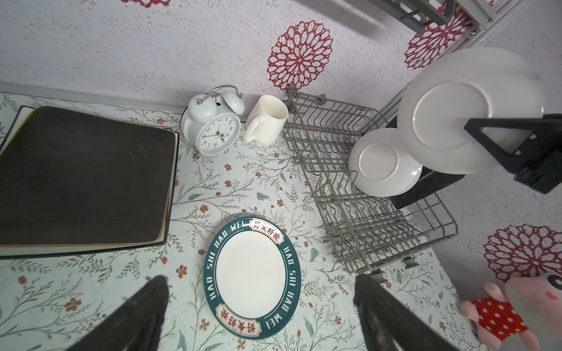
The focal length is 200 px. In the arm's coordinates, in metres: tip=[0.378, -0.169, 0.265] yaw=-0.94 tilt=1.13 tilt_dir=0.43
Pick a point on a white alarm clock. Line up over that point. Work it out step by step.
White alarm clock: at (209, 125)
Where the gripper would land: (199, 311)
Offset right in the picture ≈ -0.044 m (as if seen from straight overhead; perspective puts the point's pixel right of the landing spot)
Offset up in the picture ≈ 0.247 m
Picture right, in the arm's axes = (cos(yaw), sin(yaw)) = (cos(-0.94), sin(-0.94)) = (0.590, -0.808)
Picture up, in the arm's axes = (-sin(yaw), cos(yaw)) = (0.808, 0.590)
Move = offset right × picture right + offset up × picture up = -0.044 × (0.590, -0.808) + 0.247 × (0.808, 0.590) = (0.174, 0.181) m
Target = tip + move = (0.378, -0.169) + (0.174, 0.181) = (0.552, 0.012) m
Distance to move = √(0.174² + 0.181²) = 0.251 m
Lined up before moving (within 0.02 m)? 0.251 ≥ 0.02, so no
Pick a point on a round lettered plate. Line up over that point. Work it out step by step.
Round lettered plate: at (252, 267)
Where the gripper would land: (199, 311)
Offset right in the picture ≈ 0.079 m
Offset up in the picture ≈ 0.062 m
Picture right, in the arm's axes = (cos(yaw), sin(yaw)) = (cos(-0.94), sin(-0.94)) = (0.590, -0.808)
Picture up, in the arm's axes = (-sin(yaw), cos(yaw)) = (0.808, 0.590)
Move = offset right × picture right + offset up × picture up = 0.079 × (0.590, -0.808) + 0.062 × (0.808, 0.590) = (0.097, -0.027) m
Target = tip + move = (0.378, -0.169) + (0.097, -0.027) = (0.475, -0.196) m
Distance to move = √(0.097² + (-0.027)²) = 0.101 m
Lined up before moving (within 0.02 m)? 0.101 ≥ 0.02, so no
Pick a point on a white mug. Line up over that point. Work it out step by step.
White mug: at (268, 116)
Where the gripper would land: (199, 311)
Offset right in the picture ≈ 0.071 m
Offset up in the picture ≈ 0.338 m
Picture right, in the arm's axes = (cos(yaw), sin(yaw)) = (cos(-0.94), sin(-0.94)) = (0.590, -0.808)
Picture up, in the arm's axes = (-sin(yaw), cos(yaw)) = (0.808, 0.590)
Move = offset right × picture right + offset up × picture up = 0.071 × (0.590, -0.808) + 0.338 × (0.808, 0.590) = (0.315, 0.142) m
Target = tip + move = (0.378, -0.169) + (0.315, 0.142) = (0.693, -0.027) m
Distance to move = √(0.315² + 0.142²) = 0.346 m
Lined up before moving (within 0.02 m)? 0.346 ≥ 0.02, so no
